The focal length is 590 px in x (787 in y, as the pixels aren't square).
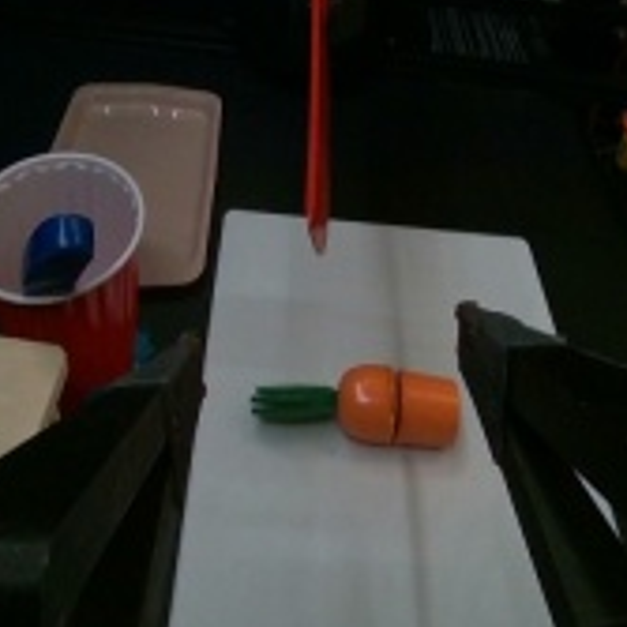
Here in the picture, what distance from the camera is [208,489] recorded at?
0.40 meters

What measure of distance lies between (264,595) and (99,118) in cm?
44.2

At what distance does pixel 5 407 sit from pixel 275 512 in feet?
0.58

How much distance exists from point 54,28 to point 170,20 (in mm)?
145

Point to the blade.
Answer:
(321,69)

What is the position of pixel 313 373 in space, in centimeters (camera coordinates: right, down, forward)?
(0.0, 3.5, 46.8)

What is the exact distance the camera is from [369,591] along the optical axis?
368mm

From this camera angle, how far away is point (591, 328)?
0.53 m

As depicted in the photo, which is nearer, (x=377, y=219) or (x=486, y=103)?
(x=377, y=219)

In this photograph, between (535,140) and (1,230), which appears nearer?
(1,230)

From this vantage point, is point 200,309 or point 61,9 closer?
point 200,309

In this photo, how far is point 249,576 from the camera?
36.7 cm

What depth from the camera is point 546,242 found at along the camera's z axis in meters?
0.59

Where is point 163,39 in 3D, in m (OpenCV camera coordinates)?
(-0.192, -0.262, 0.734)

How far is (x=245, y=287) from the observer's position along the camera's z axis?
0.51 metres

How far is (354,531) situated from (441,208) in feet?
0.99

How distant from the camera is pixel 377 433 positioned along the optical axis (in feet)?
1.32

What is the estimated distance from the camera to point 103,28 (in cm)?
73.0
